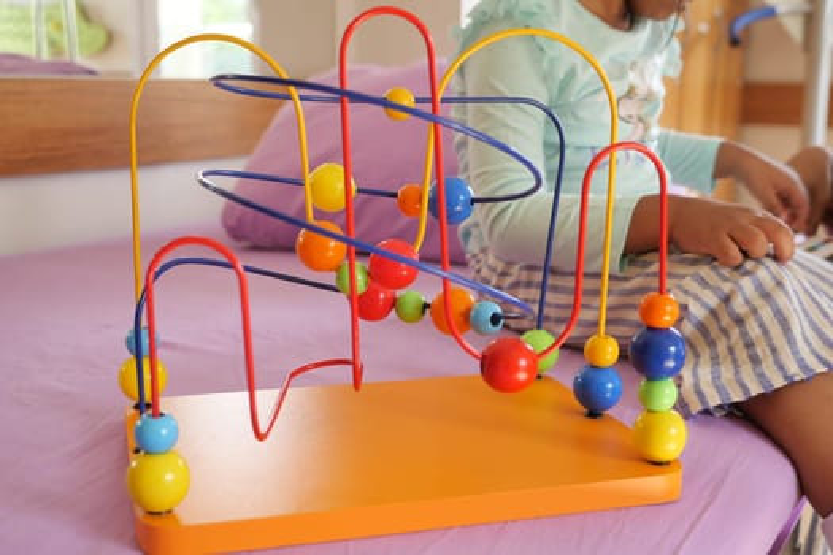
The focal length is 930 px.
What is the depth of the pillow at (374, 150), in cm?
123.3
